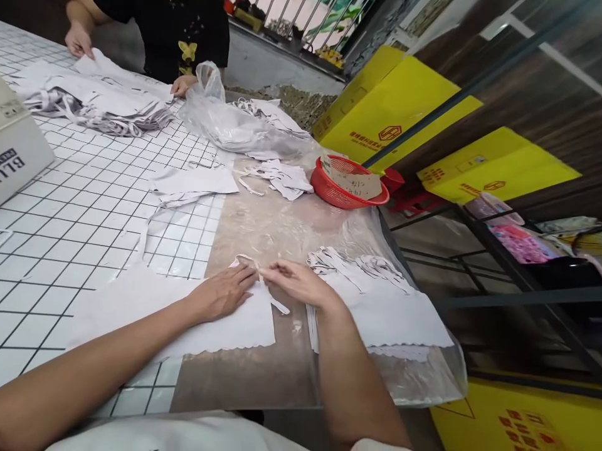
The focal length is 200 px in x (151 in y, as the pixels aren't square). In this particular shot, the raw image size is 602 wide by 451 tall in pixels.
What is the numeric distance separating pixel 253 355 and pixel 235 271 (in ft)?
0.602

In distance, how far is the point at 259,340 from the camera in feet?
1.111

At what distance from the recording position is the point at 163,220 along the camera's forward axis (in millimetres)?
367

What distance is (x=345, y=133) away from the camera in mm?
1553

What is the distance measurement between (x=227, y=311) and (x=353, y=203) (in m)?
0.643

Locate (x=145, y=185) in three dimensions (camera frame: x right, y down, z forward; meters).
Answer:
(-0.356, -0.123, 0.387)

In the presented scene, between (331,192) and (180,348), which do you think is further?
(331,192)

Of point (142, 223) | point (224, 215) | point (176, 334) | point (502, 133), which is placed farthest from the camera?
point (502, 133)

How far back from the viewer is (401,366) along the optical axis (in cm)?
48.5

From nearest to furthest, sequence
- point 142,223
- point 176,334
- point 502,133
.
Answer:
point 176,334
point 142,223
point 502,133

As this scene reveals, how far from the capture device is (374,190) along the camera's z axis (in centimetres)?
85.0

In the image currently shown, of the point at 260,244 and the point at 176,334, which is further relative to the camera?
the point at 260,244

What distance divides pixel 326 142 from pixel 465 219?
1175 millimetres

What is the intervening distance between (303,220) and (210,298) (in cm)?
38.3

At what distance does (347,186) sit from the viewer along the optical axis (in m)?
0.849

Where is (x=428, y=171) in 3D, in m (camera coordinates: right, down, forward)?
(1.247, -0.743, 2.470)

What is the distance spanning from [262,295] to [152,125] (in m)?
0.677

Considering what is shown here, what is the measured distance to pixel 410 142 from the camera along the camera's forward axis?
1827 mm

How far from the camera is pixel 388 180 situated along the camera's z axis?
2.194 metres

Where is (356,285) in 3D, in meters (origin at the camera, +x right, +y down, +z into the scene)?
(0.104, 0.163, 0.447)

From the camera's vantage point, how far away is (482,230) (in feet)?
5.124

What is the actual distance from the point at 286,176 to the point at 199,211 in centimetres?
34.3

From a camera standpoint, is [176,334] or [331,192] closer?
[176,334]
